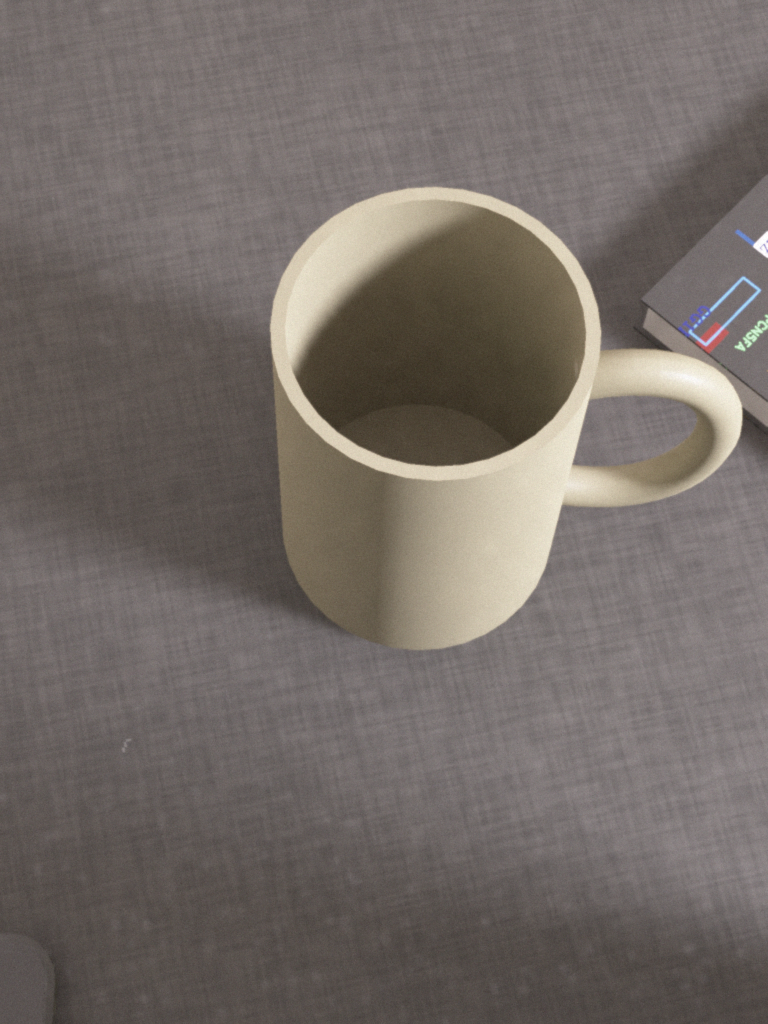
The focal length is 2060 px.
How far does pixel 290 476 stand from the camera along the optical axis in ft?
1.482

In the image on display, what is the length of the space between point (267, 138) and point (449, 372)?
98 millimetres

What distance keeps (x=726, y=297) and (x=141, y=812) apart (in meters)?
0.195

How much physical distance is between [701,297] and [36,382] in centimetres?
17.1

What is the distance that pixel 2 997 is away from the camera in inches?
18.05

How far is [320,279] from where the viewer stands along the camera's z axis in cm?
44.0

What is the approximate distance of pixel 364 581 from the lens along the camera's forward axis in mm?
466

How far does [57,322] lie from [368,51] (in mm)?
117

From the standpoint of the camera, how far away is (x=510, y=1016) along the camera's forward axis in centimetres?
46.7

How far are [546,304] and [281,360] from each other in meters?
0.065

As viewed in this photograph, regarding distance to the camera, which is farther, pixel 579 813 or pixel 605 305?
pixel 605 305

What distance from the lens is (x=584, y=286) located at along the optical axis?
0.425 meters

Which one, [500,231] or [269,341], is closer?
[500,231]

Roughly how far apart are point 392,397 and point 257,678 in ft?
0.259

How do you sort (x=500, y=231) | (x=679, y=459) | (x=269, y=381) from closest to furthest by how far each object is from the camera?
(x=500, y=231) → (x=679, y=459) → (x=269, y=381)

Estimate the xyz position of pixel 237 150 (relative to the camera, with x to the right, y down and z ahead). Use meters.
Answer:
(-0.040, -0.098, 0.555)

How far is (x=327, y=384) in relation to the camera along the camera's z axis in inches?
19.29

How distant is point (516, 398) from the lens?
49.6cm

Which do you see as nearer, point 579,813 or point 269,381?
point 579,813

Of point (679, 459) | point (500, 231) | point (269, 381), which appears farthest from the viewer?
point (269, 381)

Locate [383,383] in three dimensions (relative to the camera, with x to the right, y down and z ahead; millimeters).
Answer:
(0, -32, 509)

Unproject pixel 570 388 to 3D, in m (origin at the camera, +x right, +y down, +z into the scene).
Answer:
(0.041, -0.027, 0.448)

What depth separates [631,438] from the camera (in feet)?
1.721
